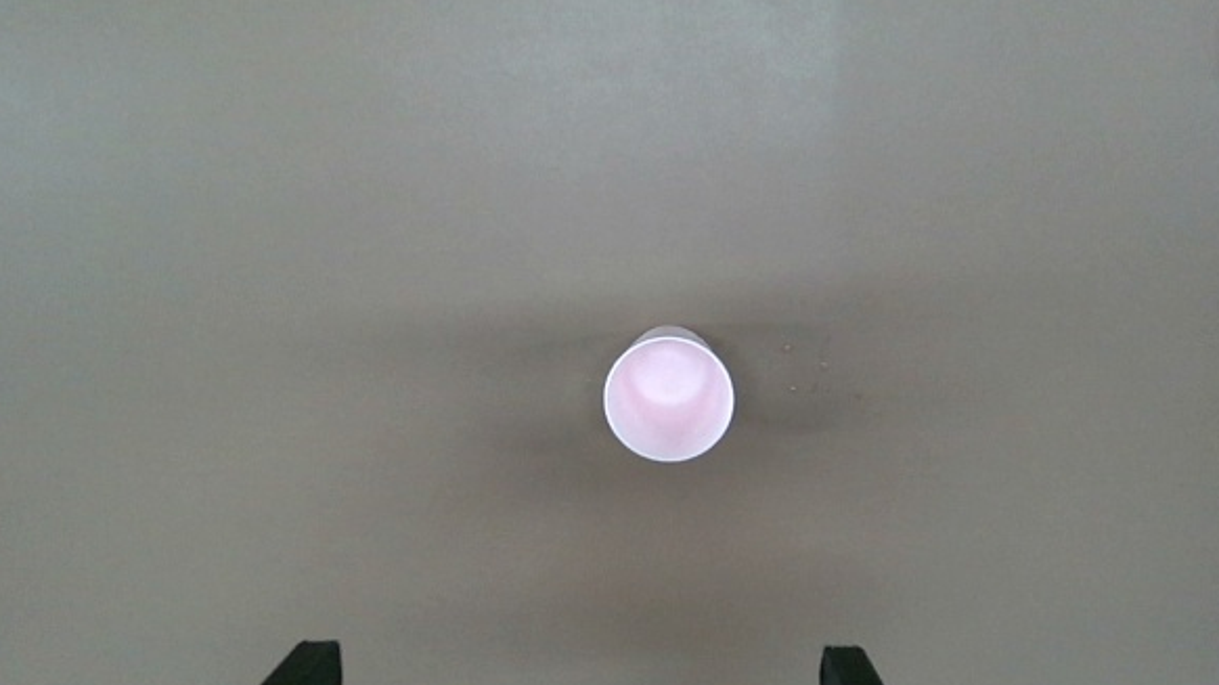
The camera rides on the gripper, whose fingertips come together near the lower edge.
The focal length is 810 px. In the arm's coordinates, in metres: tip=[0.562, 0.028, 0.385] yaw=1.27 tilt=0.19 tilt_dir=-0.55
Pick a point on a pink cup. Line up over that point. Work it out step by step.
Pink cup: at (669, 388)
Going straight down, the gripper lands at: (648, 290)
Error right in the picture ≈ 0.013 m
Error up in the picture ≈ -0.059 m
Picture right, in the arm's axes = (cos(yaw), sin(yaw)) = (cos(1.27), sin(1.27)) = (0.296, 0.955)
Picture up, in the arm's axes = (-sin(yaw), cos(yaw)) = (-0.955, 0.296)
Move = error right · picture right + error up · picture up = 0.013 · (0.296, 0.955) + (-0.059) · (-0.955, 0.296) = (0.060, -0.005) m
Target = tip + move = (0.562, 0.028) + (0.060, -0.005) = (0.622, 0.023) m
Distance to move = √(0.060² + (-0.005)²) = 0.060 m
Already lined up (within 0.02 m)? 0.060 ≥ 0.02, so no
